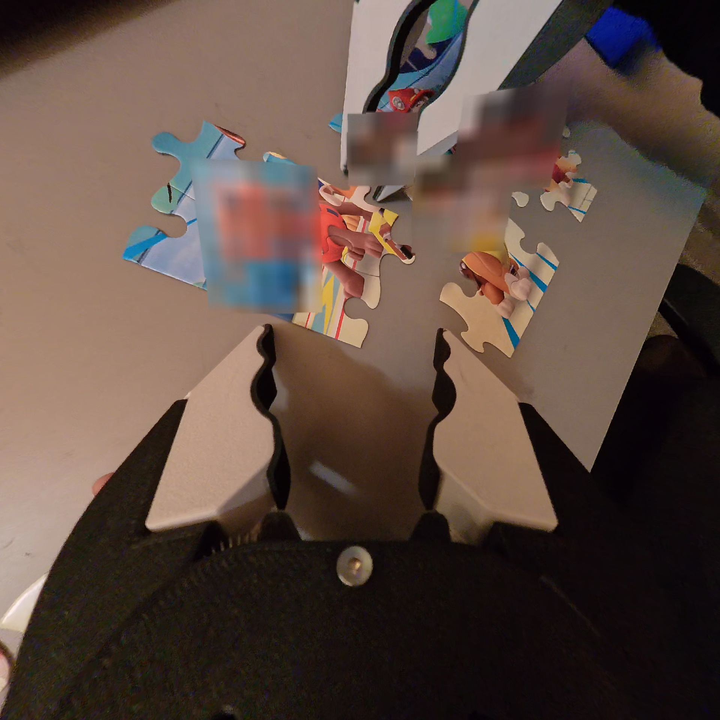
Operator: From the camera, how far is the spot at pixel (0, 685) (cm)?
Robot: Maybe 10.4 centimeters.
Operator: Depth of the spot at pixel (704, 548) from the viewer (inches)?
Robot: Roughly 6.2 inches from the viewpoint.
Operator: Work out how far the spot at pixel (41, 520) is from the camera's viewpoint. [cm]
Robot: Roughly 11.4 centimeters from the viewpoint.
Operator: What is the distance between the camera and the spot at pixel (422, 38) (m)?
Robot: The camera is 0.216 meters from the spot at pixel (422, 38).
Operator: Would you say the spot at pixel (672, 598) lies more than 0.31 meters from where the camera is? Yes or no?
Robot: No
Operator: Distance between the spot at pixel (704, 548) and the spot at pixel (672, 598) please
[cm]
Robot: They're about 3.1 centimeters apart.
